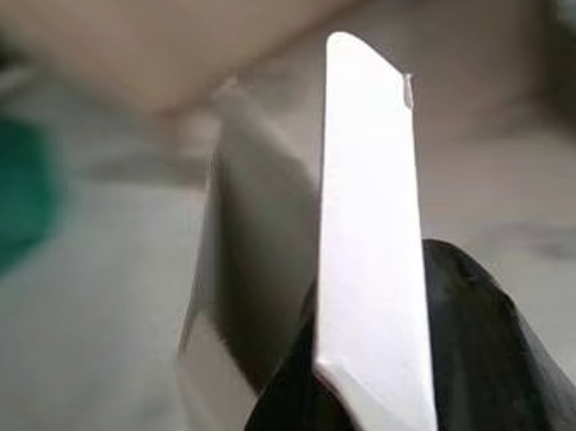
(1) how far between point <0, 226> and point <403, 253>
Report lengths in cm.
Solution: 83.6
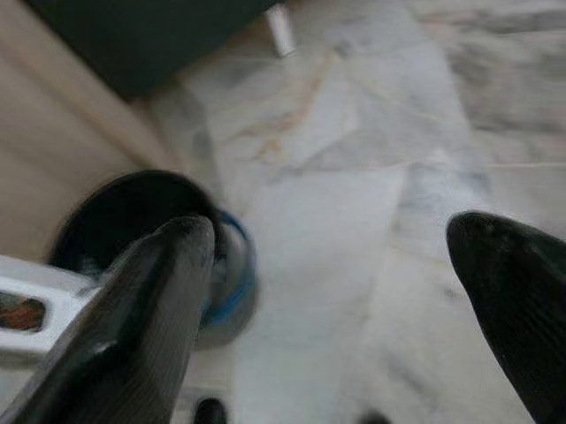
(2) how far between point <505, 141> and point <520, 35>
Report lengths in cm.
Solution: 27.8
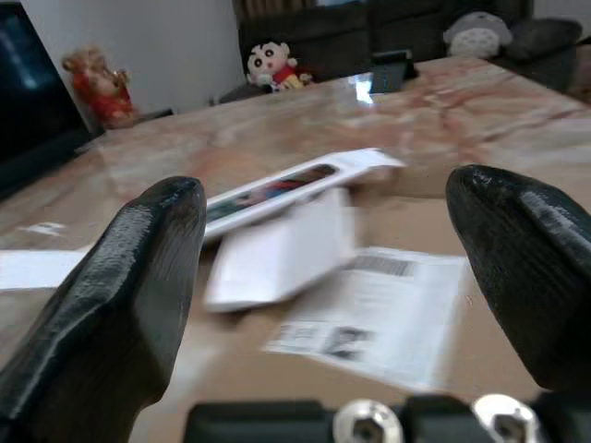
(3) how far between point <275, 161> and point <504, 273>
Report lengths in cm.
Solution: 43.6
